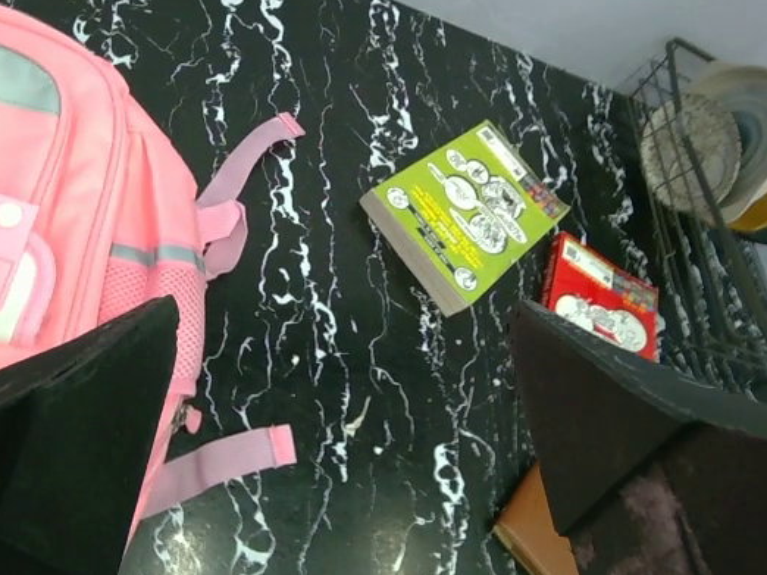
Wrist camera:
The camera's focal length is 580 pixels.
Query: Imagine wiping the image blank with a sideways stroke beginning at the left border. Does the strap located at <253, 450> vanish ahead of the centre point?
Result: yes
Query: If a line-scan sensor read this frame column by column starting from the right edge, which would it capture first, the green comic book located at <466, 211> or the strap located at <253, 450>?
Result: the green comic book
Query: Sliding the red book located at <589, 291> straight sideways out of the frame, which way is the shorter trip, right or left?
Result: right
Query: Would rotating the camera to the right push the red book located at <589, 291> further from the centre of view?
Result: no
